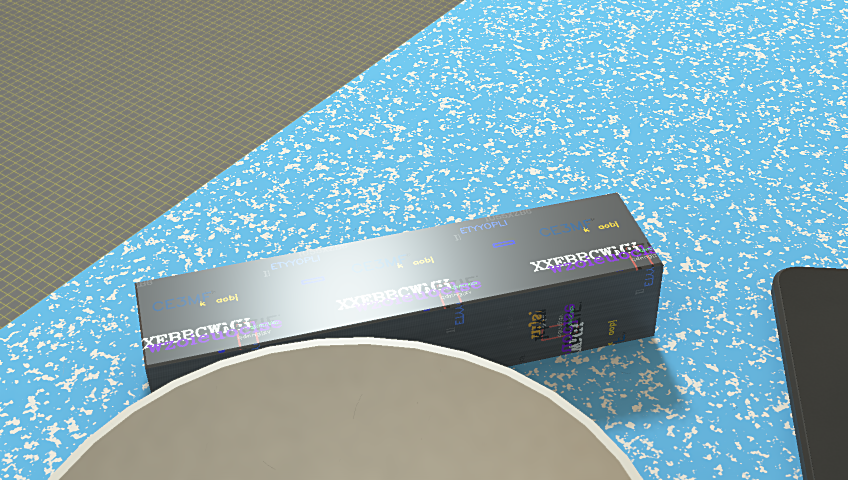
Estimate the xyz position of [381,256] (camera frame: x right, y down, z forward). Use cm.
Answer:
(-1.5, 0.6, 44.4)

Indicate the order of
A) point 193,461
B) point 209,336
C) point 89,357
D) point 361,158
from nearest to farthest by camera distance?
point 193,461 < point 209,336 < point 89,357 < point 361,158

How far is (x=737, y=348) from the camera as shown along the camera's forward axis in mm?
455

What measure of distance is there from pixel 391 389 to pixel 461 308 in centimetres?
4.7

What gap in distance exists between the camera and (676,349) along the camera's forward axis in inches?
17.94

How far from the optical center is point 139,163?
1633mm

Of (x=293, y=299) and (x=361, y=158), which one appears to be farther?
(x=361, y=158)

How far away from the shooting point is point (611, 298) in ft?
1.448

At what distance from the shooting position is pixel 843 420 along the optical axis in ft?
1.366

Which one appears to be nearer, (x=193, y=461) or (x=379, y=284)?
(x=193, y=461)

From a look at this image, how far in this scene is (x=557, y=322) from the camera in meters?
0.442

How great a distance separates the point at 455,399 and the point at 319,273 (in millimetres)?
79

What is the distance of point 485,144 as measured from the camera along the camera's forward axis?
0.559m

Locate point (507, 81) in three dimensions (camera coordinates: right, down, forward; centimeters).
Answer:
(4.1, -7.8, 59.9)

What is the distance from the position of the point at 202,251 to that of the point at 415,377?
152 millimetres

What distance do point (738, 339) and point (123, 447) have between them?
0.751ft

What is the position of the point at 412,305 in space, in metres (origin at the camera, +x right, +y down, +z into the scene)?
(-0.004, 0.023, 0.423)

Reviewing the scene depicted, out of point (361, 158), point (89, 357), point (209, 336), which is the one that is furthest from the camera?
point (361, 158)

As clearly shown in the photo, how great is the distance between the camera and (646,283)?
441 millimetres

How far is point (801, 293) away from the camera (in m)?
0.465

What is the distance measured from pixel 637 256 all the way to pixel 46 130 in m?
1.403

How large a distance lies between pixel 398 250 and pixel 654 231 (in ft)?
0.402

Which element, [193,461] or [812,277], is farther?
[812,277]
